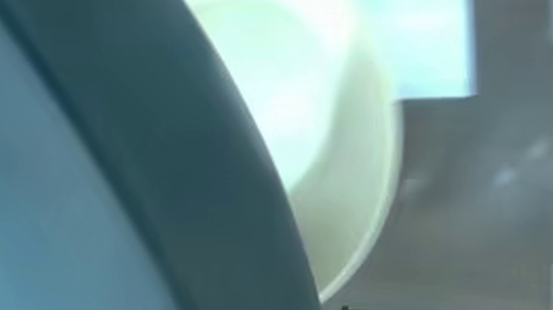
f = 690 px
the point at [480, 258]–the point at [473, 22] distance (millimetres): 113
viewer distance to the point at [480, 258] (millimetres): 331
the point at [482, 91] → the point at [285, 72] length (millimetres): 95
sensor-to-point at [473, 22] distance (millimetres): 311
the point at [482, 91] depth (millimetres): 315
